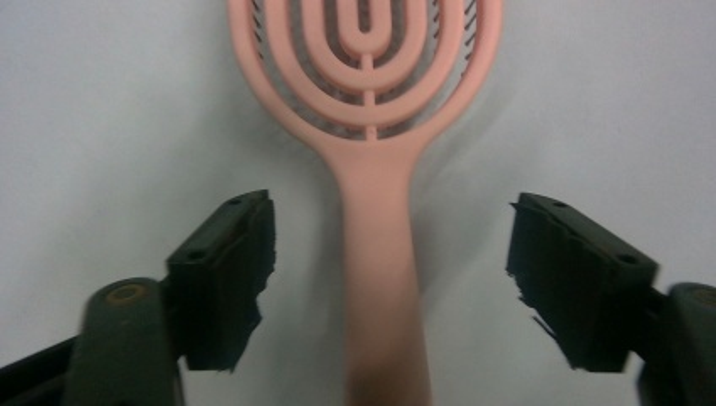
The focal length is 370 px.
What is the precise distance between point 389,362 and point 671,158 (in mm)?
126

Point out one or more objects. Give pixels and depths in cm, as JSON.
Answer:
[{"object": "pale table", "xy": [108, 109], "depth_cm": 13.4}, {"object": "pink brush", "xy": [372, 170], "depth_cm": 10.8}, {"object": "pink hairbrush", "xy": [372, 127], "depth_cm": 10.6}]

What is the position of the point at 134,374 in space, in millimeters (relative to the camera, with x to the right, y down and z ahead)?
(-30, 23, 48)

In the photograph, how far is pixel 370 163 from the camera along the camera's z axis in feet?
0.352

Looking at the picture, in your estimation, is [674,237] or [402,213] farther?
[674,237]

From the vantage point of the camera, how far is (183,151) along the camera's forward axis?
0.134 m

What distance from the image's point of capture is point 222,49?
132mm

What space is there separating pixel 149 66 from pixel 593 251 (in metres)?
0.149

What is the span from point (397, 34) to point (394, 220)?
0.175 ft

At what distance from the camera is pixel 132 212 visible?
13.6 centimetres

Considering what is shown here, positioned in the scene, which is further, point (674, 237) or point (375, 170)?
point (674, 237)

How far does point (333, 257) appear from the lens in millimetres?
136

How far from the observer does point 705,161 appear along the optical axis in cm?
13.3

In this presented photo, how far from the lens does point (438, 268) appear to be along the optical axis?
5.33 inches

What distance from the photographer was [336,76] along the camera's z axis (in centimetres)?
10.1

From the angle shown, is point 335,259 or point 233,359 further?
point 335,259

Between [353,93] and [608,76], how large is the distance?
96 mm

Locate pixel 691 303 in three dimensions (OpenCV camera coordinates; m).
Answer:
(0.055, 0.017, 0.060)
